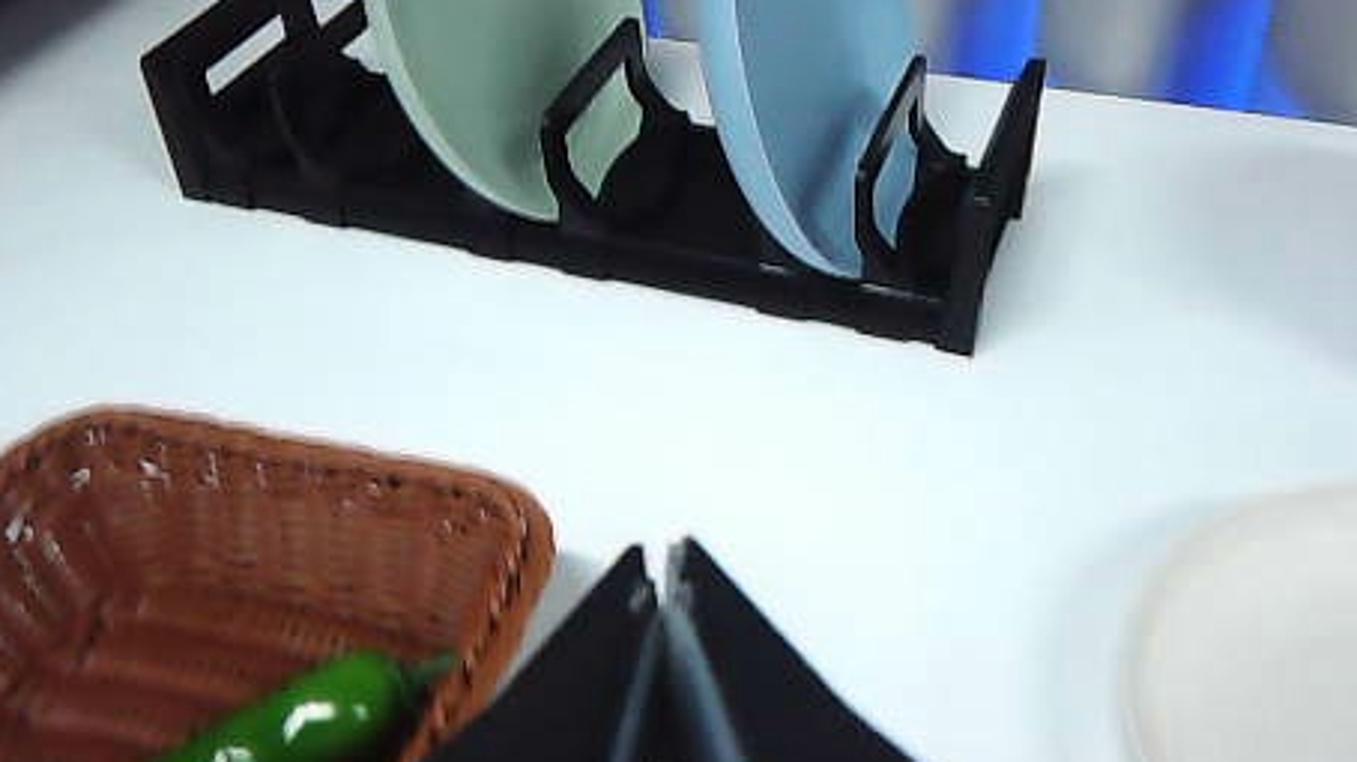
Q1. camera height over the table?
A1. 37.5 cm

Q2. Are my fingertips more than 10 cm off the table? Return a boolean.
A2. true

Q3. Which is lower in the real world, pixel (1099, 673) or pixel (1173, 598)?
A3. pixel (1099, 673)

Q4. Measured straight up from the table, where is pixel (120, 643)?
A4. 1.5 cm

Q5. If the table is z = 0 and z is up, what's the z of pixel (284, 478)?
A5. 5.9 cm

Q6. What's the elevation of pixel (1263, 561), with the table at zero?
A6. 1.6 cm

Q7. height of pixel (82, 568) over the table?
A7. 3.1 cm

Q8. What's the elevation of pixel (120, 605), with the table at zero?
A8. 1.6 cm

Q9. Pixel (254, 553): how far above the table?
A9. 2.9 cm

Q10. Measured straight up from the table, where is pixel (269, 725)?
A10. 4.9 cm

